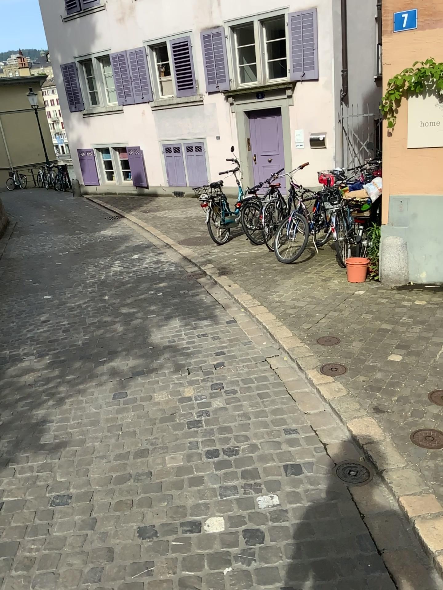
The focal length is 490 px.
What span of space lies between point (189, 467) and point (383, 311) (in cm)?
248

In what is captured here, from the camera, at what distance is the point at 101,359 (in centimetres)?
398

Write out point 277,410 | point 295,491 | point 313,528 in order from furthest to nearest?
point 277,410 → point 295,491 → point 313,528

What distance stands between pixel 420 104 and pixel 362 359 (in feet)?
8.36

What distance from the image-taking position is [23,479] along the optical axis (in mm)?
2555

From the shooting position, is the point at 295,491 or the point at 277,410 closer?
the point at 295,491

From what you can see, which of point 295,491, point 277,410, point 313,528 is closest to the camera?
point 313,528

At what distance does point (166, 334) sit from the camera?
4414mm

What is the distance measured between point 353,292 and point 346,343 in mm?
1194

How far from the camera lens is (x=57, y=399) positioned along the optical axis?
339 centimetres

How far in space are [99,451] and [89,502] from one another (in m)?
0.42

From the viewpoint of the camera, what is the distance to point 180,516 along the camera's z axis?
7.23 ft

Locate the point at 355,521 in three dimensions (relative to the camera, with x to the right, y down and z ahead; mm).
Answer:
(572, 987, 2094)

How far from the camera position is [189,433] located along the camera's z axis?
2.85 metres

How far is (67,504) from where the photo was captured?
234cm

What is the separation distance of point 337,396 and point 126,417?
4.31 feet

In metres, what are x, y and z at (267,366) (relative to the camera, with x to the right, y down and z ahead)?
(0.35, 0.57, 3.62)

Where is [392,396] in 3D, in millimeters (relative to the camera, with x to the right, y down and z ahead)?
(1021, 642, 2932)

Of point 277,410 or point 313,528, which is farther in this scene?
point 277,410

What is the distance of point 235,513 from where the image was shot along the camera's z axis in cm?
219

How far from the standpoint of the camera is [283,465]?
2.50 meters

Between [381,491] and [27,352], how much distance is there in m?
3.14
